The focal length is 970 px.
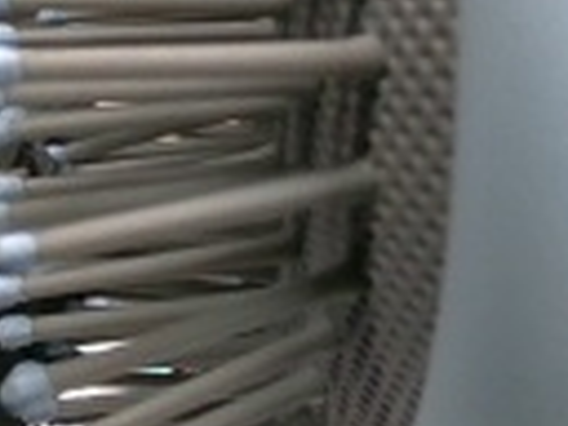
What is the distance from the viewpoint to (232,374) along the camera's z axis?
7.7 cm

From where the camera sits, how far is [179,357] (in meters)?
0.076

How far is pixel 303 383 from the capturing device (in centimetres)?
7.8

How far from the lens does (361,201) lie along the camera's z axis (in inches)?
2.78

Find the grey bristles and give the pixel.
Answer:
(175,113)

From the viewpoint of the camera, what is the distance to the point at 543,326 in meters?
0.057

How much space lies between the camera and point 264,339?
7.7 cm

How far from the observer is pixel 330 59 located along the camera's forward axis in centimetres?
6.6
